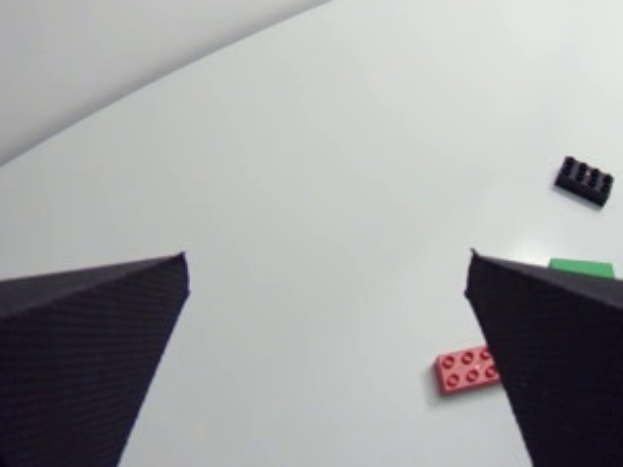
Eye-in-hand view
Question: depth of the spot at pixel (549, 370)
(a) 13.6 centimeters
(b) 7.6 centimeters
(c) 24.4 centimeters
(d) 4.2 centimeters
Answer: b

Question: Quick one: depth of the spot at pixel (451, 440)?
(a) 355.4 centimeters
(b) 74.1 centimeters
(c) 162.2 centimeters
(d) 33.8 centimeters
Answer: d

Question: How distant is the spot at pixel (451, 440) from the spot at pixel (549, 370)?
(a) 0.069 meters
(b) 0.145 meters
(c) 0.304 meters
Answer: c

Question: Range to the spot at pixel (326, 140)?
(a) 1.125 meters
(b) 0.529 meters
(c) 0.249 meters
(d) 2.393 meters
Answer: b

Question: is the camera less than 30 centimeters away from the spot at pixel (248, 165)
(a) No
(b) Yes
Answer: a

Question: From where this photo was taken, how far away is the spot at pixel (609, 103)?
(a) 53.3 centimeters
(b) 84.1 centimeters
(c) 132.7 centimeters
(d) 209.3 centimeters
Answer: a

